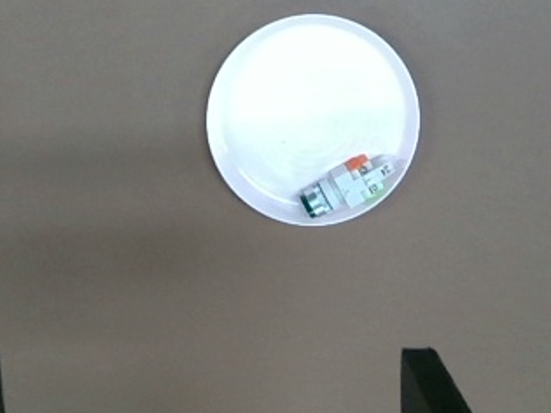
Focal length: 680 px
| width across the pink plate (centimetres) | 19 |
